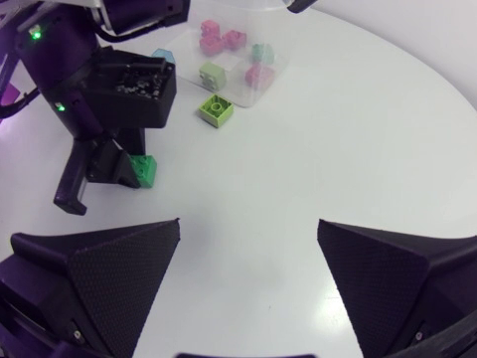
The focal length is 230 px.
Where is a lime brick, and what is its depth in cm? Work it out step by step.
Location: (216, 109)
Edges: (205, 121), (226, 100)
Size in the image = sqrt((226 - 205)**2 + (121 - 100)**2) = 30 px
Physical size ~ 3.9 cm
Distance from the camera = focal length * physical size / size in the image = 230 * 3.9 / 30 = 29.9 cm
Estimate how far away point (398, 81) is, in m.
0.36
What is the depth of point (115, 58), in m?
0.12
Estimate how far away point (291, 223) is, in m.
0.24
